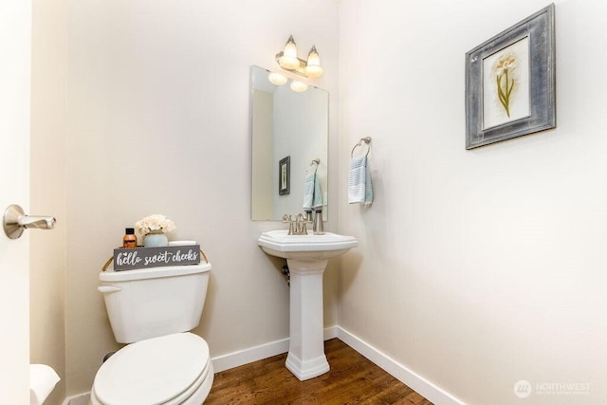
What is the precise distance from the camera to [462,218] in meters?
1.26

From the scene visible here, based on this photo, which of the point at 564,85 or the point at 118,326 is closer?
the point at 564,85

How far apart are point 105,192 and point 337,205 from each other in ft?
4.87

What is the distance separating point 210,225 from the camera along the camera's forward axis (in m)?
1.60

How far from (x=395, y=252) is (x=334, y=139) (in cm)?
99

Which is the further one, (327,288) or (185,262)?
(327,288)

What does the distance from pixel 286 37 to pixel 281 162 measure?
0.90 metres

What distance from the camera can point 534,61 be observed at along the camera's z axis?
1.01 m

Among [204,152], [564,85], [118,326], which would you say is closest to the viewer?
[564,85]

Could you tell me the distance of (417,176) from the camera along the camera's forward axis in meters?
1.48

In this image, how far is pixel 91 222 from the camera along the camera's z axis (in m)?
1.32

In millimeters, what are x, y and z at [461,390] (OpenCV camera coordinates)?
(745, 886, 1250)

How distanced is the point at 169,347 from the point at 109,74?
4.45 ft

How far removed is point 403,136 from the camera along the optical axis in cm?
157

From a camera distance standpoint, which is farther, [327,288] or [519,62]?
[327,288]

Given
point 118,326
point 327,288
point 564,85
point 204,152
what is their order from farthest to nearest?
1. point 327,288
2. point 204,152
3. point 118,326
4. point 564,85

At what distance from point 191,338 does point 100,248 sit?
2.19 ft

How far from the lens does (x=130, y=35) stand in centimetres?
141

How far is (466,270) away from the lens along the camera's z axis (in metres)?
1.24

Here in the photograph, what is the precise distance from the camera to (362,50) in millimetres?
1898

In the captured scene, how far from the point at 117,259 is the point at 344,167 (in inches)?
60.6

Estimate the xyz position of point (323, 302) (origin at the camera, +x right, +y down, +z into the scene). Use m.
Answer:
(0.16, 0.76, 2.03)

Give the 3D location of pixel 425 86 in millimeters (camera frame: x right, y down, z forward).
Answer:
(668, -634, 1451)
